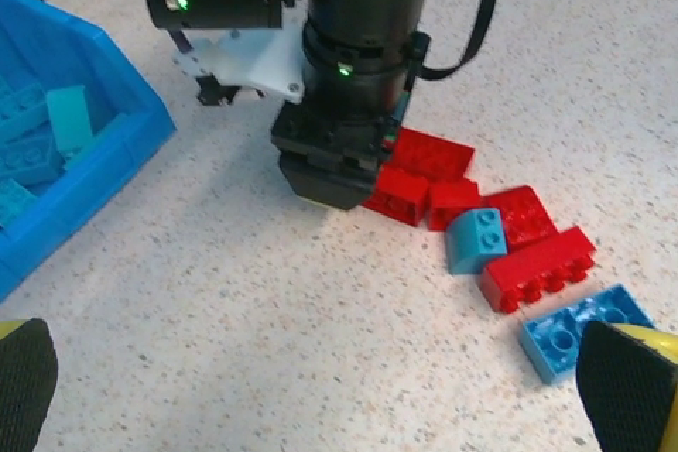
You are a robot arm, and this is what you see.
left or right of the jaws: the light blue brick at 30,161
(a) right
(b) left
b
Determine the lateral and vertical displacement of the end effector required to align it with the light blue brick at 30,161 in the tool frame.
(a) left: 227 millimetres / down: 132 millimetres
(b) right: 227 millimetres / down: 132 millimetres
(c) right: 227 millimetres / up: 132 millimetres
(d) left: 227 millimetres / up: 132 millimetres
a
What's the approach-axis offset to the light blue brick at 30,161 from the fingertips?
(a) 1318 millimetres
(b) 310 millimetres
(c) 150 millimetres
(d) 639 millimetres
b
